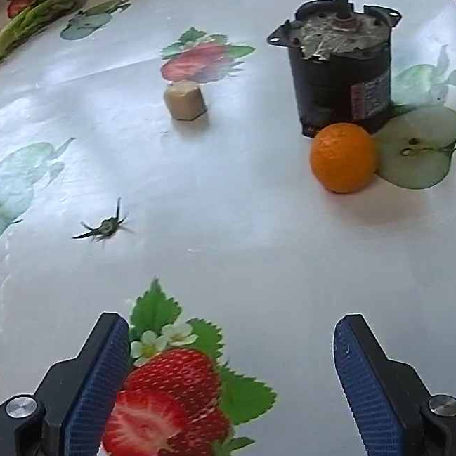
depth check: moving the printed strawberry at column 173, row 419 to the leafy green vegetable, does it go closer to the camera or farther from it?
Farther.
hey, in this photo is the small dark stalk-like scrap on the left or right side of the black motor?
Left.
The orange at column 343, row 157 is fixed in place; which horizontal direction should the leafy green vegetable be shifted to reach it?
Right.
